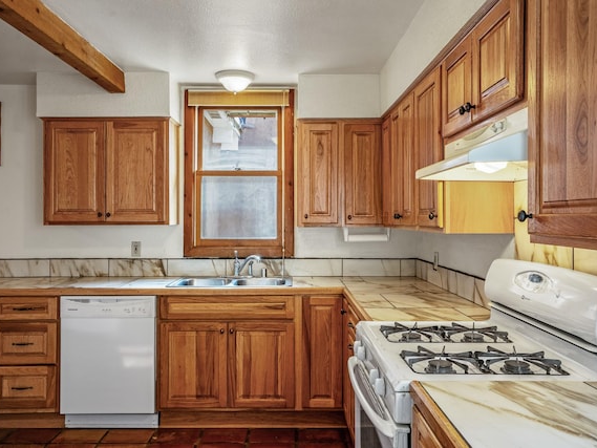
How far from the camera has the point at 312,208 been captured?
125 inches

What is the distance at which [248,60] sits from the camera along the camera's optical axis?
2.92 meters

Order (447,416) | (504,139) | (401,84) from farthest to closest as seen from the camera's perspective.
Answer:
1. (401,84)
2. (504,139)
3. (447,416)

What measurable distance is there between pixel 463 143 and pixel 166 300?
207cm

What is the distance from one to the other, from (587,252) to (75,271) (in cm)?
331

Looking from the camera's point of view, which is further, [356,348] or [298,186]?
[298,186]

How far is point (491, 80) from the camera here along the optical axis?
147 cm

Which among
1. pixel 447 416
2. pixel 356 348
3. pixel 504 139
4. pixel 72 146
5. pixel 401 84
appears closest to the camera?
pixel 447 416

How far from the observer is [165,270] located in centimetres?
341

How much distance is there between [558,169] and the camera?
1039mm

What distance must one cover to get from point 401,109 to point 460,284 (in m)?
1.08

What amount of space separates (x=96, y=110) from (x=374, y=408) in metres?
2.77

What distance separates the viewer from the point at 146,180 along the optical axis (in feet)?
10.3

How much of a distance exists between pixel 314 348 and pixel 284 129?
1.70 metres

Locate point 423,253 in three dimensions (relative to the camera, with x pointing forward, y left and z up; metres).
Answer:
(3.28, -0.93, -0.22)

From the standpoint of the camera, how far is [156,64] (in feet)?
9.85

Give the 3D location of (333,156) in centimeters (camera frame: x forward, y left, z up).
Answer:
(317, -25, 49)

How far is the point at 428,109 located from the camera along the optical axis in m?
2.12

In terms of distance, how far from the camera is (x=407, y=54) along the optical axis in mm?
2493

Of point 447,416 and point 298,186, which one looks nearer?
point 447,416

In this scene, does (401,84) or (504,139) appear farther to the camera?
(401,84)

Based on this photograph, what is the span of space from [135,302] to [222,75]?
1.67 meters

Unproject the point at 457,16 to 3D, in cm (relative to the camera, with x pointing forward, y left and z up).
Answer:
(176, -63, 83)
